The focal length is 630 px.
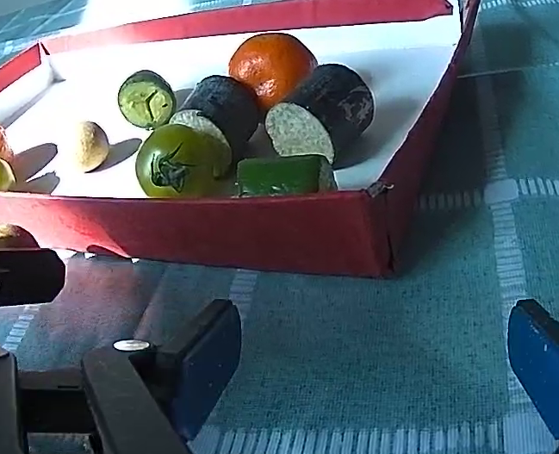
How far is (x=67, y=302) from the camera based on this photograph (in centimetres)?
24.0

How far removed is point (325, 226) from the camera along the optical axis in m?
0.198

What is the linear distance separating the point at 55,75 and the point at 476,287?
375 millimetres

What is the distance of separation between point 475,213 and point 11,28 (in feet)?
2.125

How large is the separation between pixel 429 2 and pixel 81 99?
0.758 feet

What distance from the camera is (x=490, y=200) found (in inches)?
8.87

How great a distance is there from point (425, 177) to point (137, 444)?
195mm

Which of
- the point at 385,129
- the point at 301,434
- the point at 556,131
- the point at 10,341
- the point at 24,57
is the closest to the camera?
the point at 301,434

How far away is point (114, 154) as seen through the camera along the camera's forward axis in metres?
0.331

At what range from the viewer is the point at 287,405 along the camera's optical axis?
0.177 metres

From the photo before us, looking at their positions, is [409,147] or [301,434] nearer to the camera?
[301,434]

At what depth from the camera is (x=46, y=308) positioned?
240 millimetres

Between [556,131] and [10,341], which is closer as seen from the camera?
[10,341]

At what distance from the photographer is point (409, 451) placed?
15.4cm

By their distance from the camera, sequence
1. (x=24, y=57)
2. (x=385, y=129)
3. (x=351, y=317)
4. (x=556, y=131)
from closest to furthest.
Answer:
1. (x=351, y=317)
2. (x=556, y=131)
3. (x=385, y=129)
4. (x=24, y=57)

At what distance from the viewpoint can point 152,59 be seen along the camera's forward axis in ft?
1.354

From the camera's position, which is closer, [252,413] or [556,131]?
[252,413]

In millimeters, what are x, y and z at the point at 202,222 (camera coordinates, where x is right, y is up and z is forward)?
(-26, 1, 216)

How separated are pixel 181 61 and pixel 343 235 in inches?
9.65

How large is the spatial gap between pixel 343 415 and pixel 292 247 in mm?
62

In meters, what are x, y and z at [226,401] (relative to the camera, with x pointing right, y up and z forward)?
(-0.016, -0.051, 0.184)

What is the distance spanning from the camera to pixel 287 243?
0.209m

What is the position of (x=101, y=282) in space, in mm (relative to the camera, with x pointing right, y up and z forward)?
(-69, -22, 244)
